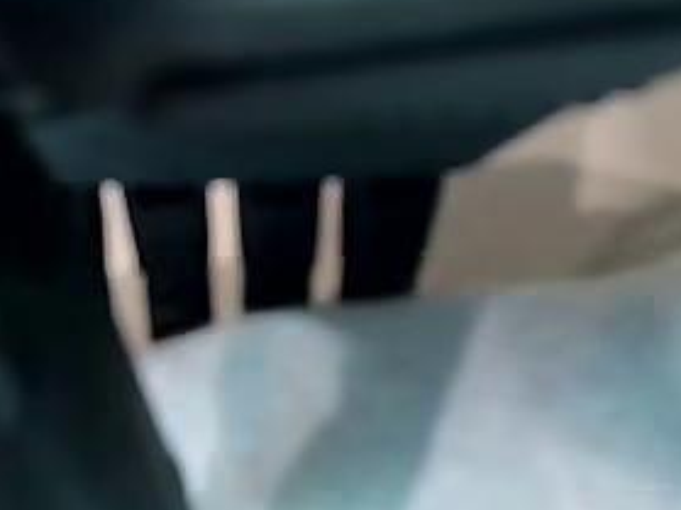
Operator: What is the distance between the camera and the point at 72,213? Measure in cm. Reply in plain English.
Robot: The distance between the lens and the point at 72,213 is 6.6 cm.
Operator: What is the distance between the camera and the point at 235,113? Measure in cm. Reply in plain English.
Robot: The distance between the lens and the point at 235,113 is 6.3 cm.
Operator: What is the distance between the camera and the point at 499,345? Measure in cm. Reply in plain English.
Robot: The distance between the lens and the point at 499,345 is 11.1 cm.
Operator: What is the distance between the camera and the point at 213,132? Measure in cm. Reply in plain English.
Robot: The distance between the lens and the point at 213,132 is 6.5 cm.
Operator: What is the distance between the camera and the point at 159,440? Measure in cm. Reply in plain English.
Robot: The distance between the lens and the point at 159,440 is 7.5 cm.
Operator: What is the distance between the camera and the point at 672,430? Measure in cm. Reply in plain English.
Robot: The distance between the lens and the point at 672,430 is 11.4 cm.
